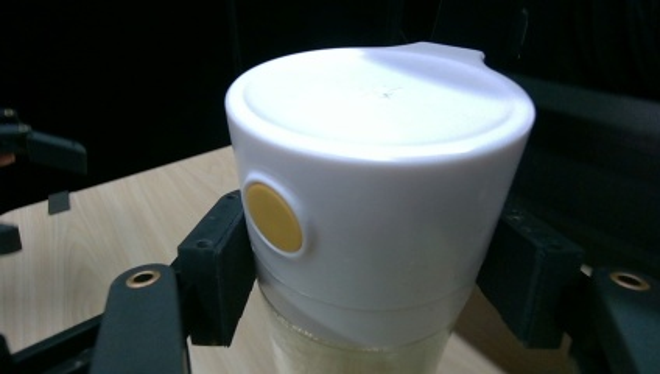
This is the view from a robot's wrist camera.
Please report the distance between the lens and pixel (578, 279). Reply in plain English.
=> 0.071 m, roughly.
How far into the scene is the yellow button, counting from the camera? Reply in plain English.
=> Maybe 0.065 m.
camera to the container at (374, 226) distance pls
Reply in plain English.
=> The depth is 0.058 m.
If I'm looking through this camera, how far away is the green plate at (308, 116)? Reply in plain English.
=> I can't spot any green plate.
